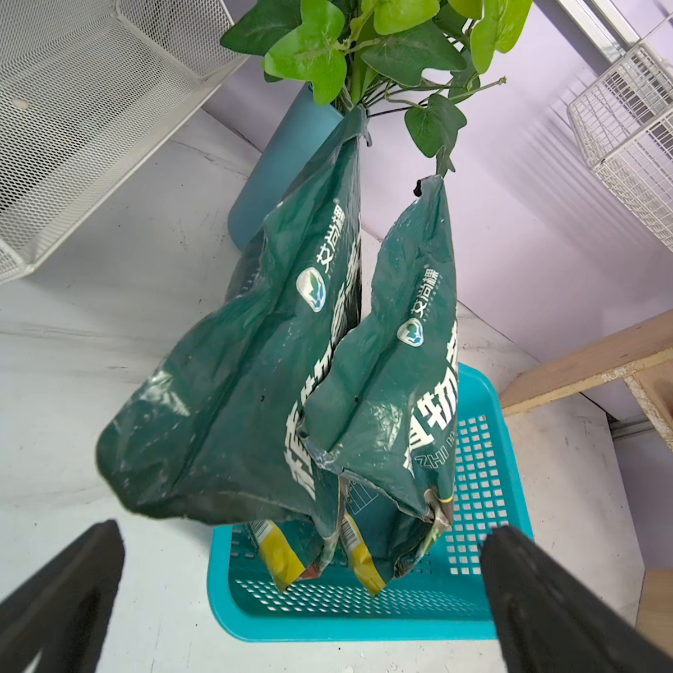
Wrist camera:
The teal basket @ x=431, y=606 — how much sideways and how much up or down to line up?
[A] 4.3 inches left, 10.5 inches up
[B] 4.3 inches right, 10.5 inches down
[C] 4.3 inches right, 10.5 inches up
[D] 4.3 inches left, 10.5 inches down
[B] 4.3 inches right, 10.5 inches down

